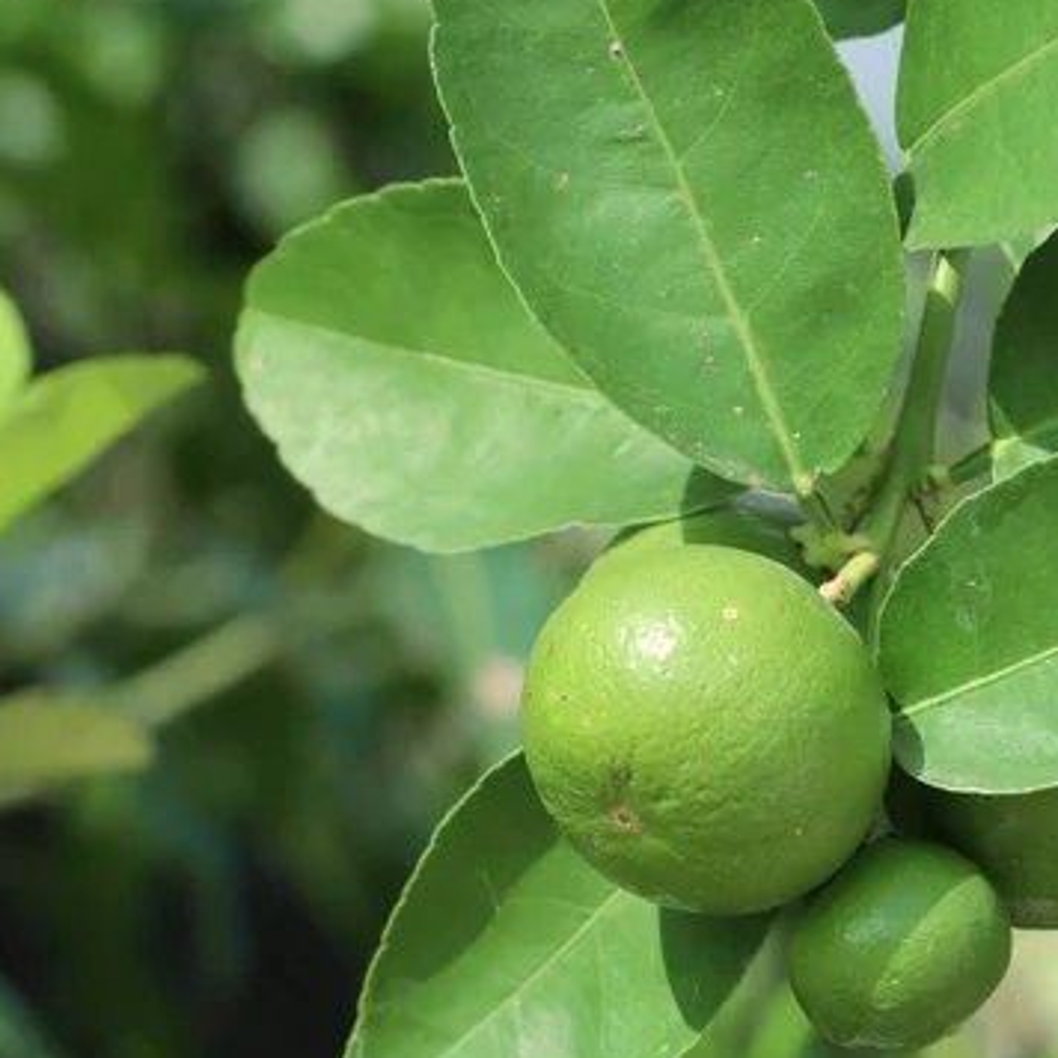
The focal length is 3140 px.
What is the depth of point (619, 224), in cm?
38.6
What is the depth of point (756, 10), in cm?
37.3
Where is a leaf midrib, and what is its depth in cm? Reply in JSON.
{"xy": [682, 182], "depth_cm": 38.4}
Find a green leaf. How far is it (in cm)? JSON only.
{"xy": [664, 138], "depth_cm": 38.2}
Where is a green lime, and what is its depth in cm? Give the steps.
Location: (705, 726)
Opposite edges: (589, 572), (821, 881)
Size in the image = sqrt((821 - 589)**2 + (881 - 572)**2) = 386 px
Actual size ~ 4.5 cm
Distance from the camera = focal length * actual size / size in the image = 3140 * 4.5 / 386 = 36.6 cm
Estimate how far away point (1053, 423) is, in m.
0.394
